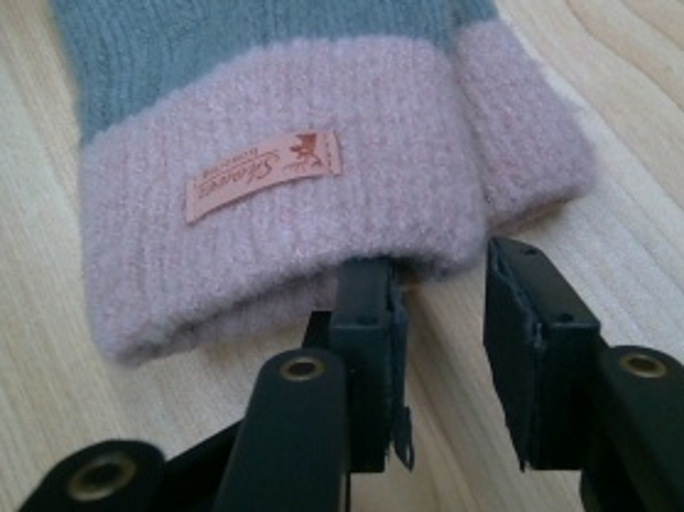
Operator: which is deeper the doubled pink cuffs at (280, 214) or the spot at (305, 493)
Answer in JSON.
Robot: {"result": "doubled pink cuffs at (280, 214)"}
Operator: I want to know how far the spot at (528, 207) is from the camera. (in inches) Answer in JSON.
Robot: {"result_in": 4.7}
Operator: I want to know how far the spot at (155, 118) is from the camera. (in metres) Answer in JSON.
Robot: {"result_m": 0.124}
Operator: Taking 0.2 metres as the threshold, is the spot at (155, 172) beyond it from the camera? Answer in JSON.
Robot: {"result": false}
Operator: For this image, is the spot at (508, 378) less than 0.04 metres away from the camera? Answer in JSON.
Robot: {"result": false}
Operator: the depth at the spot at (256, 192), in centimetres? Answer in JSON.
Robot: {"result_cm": 10.6}
